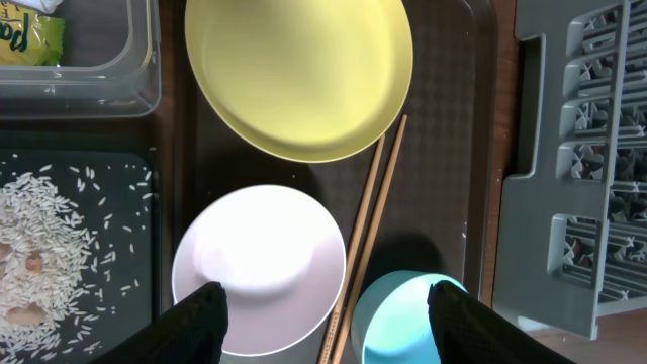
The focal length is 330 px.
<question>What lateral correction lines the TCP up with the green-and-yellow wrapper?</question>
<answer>6.8 in left</answer>
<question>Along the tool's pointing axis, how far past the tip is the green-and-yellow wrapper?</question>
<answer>5.5 in</answer>
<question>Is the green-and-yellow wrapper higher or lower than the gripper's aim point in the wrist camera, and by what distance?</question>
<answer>2.7 in up</answer>
